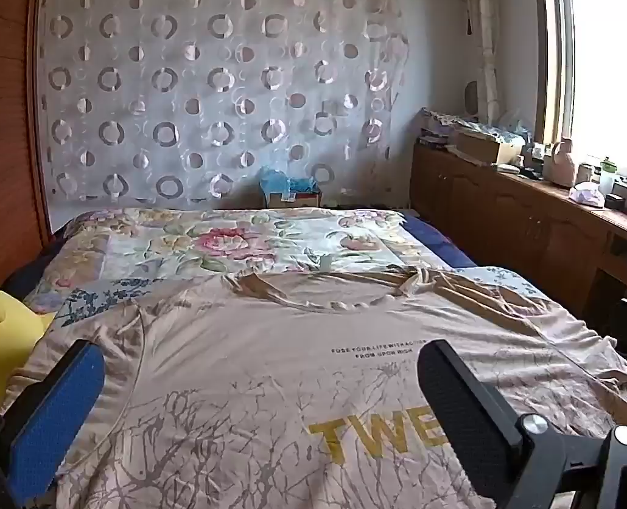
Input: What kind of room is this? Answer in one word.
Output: Bedroom
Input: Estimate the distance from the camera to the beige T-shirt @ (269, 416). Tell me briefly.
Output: I'd estimate 26.5 cm.
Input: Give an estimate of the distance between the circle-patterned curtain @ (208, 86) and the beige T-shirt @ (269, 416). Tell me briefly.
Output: The distance is about 191.5 cm.
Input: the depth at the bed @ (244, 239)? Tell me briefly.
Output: Depth: 120.3 cm.
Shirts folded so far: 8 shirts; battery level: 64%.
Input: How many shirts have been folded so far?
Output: So far, 8 shirts have been folded.
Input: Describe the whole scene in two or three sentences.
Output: A light beige-pink shirt with printed lettering and a branching pattern is spread out in the foreground, with a bed covered in floral fabric behind it. A pale curtain with rings and dots hangs at the back, and a wooden cabinet topped with assorted items runs along the right under a bright window. Dark gripper fingers reach in from the lower left and lower right.
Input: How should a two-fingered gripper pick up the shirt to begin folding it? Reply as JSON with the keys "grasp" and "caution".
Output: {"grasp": "pinch a sleeve or the edge of the hem", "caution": "lift slowly so the fabric does not bunch up or drag the bedding"}
